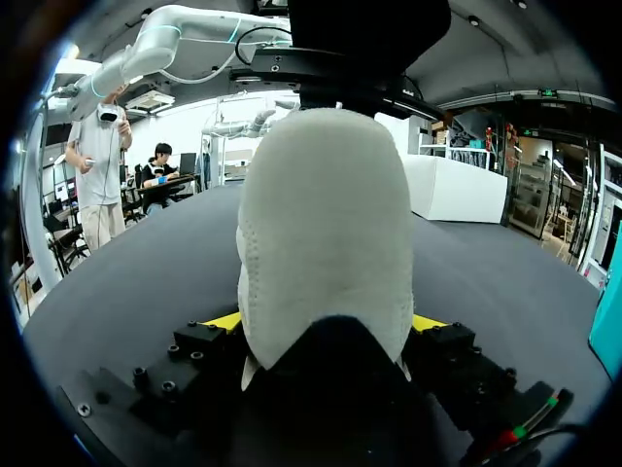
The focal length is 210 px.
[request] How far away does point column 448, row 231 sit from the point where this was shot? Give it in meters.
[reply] about 0.352 m
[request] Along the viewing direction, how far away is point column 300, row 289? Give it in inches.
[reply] about 2.5 in
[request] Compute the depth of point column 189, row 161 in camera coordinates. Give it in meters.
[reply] about 1.713 m
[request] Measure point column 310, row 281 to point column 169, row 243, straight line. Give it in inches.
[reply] about 11.5 in
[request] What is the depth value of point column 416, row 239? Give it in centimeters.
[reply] about 29.9 cm
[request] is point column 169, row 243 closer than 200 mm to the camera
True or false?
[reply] false
